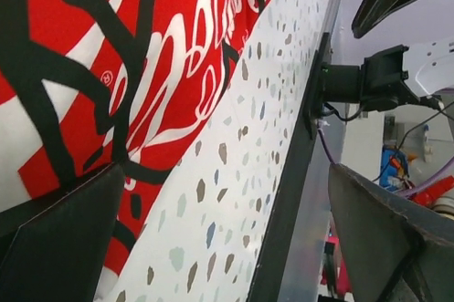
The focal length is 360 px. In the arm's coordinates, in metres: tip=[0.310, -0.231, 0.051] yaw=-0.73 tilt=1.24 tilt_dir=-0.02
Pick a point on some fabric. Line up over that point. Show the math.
Fabric: at (101, 9)
Spot straight below the gripper: (155, 158)
Gap right in the picture ≈ -0.043 m
Gap up in the picture ≈ 0.060 m
Picture right, in the arm's axes = (cos(yaw), sin(yaw)) = (cos(-0.73), sin(-0.73)) = (0.745, -0.667)
Picture up, in the arm's axes = (-sin(yaw), cos(yaw)) = (0.667, 0.745)
Move = gap right × picture right + gap up × picture up = -0.043 × (0.745, -0.667) + 0.060 × (0.667, 0.745) = (0.008, 0.073) m
Target = tip + move = (0.310, -0.231) + (0.008, 0.073) = (0.318, -0.158) m
Length of the move = √(0.008² + 0.073²) = 0.073 m
Lined up already (within 0.02 m)? 0.073 ≥ 0.02, so no
